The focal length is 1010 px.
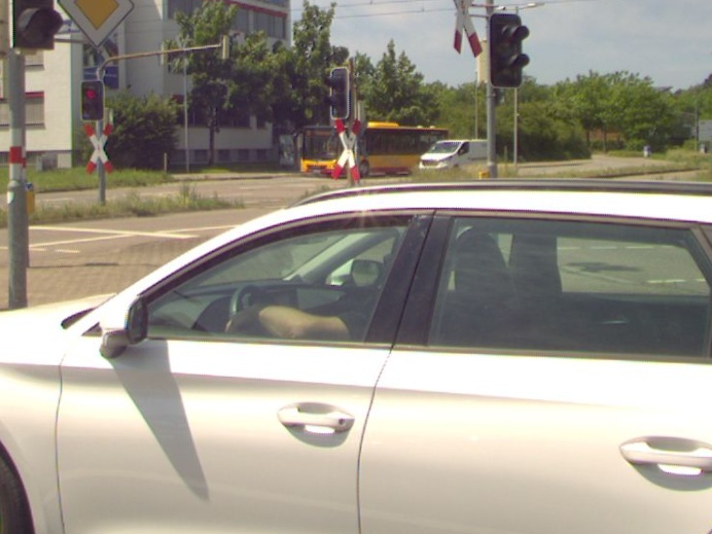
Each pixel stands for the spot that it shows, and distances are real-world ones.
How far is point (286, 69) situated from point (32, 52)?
5777 cm

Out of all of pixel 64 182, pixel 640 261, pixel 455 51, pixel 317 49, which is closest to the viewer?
pixel 640 261

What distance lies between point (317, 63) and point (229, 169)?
34.2 feet

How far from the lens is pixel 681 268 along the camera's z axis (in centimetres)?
265

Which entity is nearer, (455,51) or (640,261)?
(640,261)

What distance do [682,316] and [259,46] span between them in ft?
180

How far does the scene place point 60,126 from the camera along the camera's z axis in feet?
178

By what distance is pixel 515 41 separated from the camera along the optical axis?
46.4 feet

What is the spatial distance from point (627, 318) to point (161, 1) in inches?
2300

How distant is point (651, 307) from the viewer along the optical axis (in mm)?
3760

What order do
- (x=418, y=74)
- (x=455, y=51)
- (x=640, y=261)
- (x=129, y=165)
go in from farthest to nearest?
(x=418, y=74), (x=129, y=165), (x=455, y=51), (x=640, y=261)

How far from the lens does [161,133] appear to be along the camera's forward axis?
177 ft

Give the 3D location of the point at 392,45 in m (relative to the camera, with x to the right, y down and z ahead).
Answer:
(2.60, -15.54, 73.52)

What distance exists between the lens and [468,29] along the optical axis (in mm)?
13856

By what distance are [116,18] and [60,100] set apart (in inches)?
1868

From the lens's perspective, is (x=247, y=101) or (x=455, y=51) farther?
(x=247, y=101)

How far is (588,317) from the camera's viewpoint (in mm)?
3895

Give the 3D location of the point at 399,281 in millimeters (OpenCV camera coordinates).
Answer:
(135, 39, 3390)

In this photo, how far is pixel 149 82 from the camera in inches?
2352

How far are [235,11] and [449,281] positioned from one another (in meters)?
56.8

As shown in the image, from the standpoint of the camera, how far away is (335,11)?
67.0m

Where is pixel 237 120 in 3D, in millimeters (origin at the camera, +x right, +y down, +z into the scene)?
(-8168, -9546, 67863)

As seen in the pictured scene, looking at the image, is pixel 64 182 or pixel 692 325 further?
pixel 64 182
